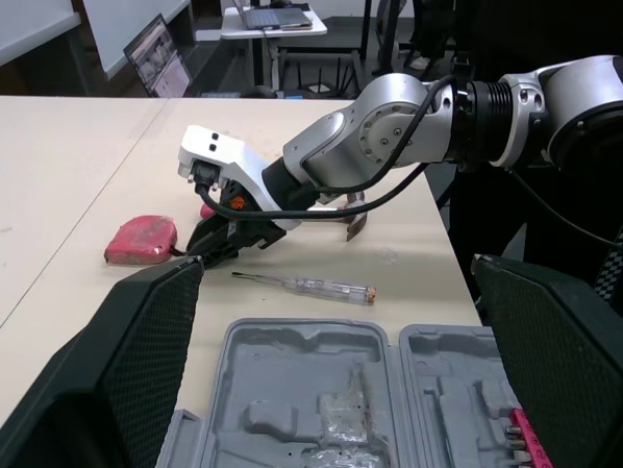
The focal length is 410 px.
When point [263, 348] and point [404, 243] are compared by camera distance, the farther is point [404, 243].
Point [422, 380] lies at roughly 28.3 centimeters from the camera.
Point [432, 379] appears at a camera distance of 28.2 centimeters.
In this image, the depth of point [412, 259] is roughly 39.1 centimeters.
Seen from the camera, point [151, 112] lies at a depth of 67.4 centimeters.
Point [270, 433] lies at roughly 25.2 centimeters from the camera.
